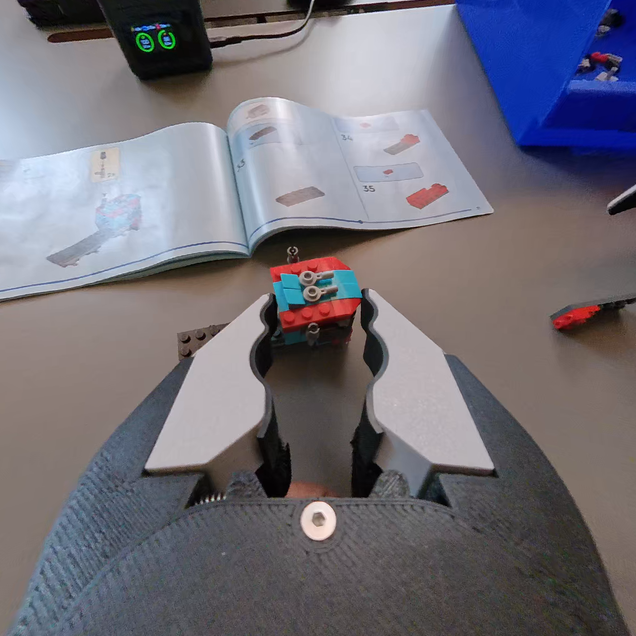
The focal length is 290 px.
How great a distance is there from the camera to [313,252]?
20.1cm

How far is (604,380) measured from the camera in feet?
0.555

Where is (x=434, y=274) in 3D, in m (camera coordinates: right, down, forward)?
(0.079, -0.029, 0.197)

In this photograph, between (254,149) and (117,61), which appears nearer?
(254,149)

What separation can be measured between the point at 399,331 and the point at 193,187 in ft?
0.604

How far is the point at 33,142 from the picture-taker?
23.5 centimetres

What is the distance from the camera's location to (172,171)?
214 mm

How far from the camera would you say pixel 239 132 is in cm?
22.0

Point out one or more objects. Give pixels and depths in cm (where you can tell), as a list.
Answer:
- dark studded plate (196, 340)
- lit screen (154, 26): 24.7 cm
- blue bin (533, 72): 22.8 cm
- open instruction booklet (233, 188): 21.5 cm

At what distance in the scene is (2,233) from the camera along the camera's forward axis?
0.195 metres

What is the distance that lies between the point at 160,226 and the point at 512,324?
236 mm

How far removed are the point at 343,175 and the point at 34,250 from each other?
8.46 inches

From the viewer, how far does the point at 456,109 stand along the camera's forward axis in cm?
27.3

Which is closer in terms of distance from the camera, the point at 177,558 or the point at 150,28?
the point at 177,558

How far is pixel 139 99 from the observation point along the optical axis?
263 mm

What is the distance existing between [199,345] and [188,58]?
28.1 cm

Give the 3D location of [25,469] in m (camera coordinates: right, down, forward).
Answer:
(-0.143, 0.074, 0.140)
